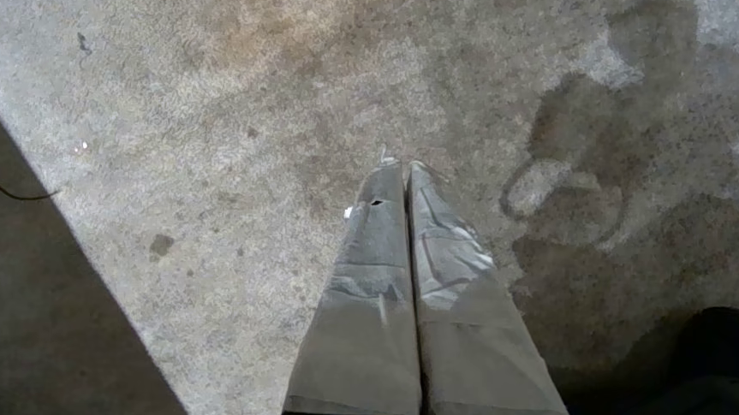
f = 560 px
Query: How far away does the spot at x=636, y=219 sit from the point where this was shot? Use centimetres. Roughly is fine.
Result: 50 cm
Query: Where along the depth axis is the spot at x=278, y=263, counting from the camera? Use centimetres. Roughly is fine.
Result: 51 cm
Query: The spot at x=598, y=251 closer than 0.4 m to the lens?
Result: No
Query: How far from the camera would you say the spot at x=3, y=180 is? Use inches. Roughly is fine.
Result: 19 in
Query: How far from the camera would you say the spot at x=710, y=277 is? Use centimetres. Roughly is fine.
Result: 52 cm
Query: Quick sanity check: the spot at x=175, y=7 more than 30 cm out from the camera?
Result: Yes
